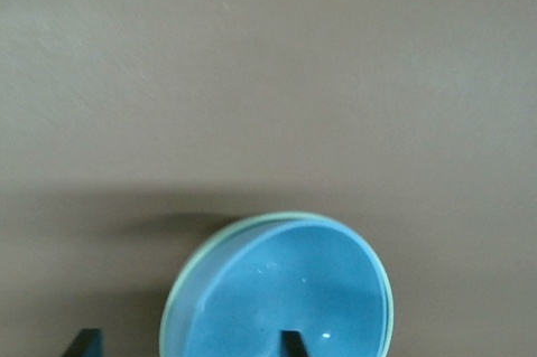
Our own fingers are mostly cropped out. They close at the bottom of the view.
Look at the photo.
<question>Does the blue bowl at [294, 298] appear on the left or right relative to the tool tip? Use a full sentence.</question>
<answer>Horizontally, the blue bowl at [294, 298] is offset from the gripper to the right.</answer>
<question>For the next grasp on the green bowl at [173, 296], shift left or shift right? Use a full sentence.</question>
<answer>Aligning the TCP with the green bowl at [173, 296] requires a shift to the left.</answer>
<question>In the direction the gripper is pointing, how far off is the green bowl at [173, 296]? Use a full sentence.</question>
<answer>Moving straight along its axis, the tool tip reaches the level of the green bowl at [173, 296] after 9 centimeters.</answer>
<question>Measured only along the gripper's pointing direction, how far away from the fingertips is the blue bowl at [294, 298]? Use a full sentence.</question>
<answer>The blue bowl at [294, 298] lies ahead of the gripper tips, along the gripper axis, by 10 centimeters.</answer>
